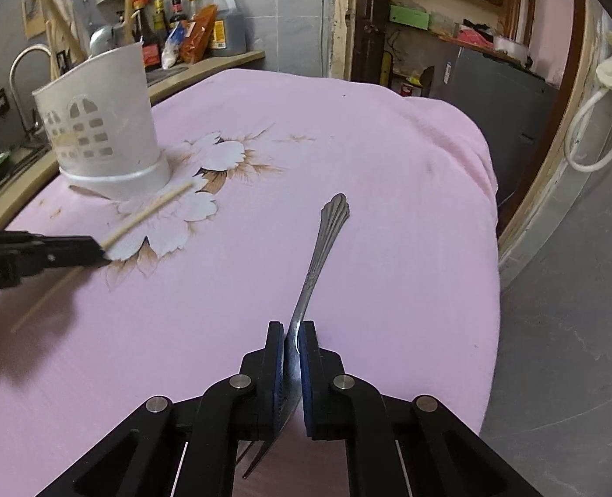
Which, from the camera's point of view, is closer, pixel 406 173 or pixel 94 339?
pixel 94 339

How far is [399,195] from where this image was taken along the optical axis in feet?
0.660

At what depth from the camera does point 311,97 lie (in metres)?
0.327

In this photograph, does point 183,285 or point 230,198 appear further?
point 230,198

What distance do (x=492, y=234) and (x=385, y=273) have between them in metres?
0.115

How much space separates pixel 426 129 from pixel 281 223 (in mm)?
218

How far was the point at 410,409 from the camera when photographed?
0.220 ft

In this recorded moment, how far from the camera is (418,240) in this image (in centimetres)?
17.1

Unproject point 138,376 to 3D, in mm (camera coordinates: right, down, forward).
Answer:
(-87, 67, 110)

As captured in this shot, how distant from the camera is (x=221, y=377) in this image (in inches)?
4.54

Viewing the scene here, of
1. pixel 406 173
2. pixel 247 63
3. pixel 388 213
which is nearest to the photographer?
pixel 388 213

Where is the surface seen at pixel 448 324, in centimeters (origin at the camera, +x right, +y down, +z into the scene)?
(8.0, 4.1, 13.1)

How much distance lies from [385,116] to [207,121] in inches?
8.52

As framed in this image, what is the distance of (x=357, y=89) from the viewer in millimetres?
351

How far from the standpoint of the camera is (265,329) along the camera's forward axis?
13.3 centimetres

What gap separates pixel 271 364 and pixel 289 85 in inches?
15.79

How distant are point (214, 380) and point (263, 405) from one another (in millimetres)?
57

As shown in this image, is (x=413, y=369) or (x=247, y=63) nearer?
(x=413, y=369)

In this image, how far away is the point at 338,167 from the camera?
22.5cm

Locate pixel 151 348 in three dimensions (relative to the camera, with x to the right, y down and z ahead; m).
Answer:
(-0.083, 0.054, 0.121)

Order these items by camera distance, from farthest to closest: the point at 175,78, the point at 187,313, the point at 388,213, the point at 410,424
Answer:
the point at 175,78
the point at 388,213
the point at 187,313
the point at 410,424

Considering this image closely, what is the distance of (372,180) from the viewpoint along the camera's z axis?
21.4cm
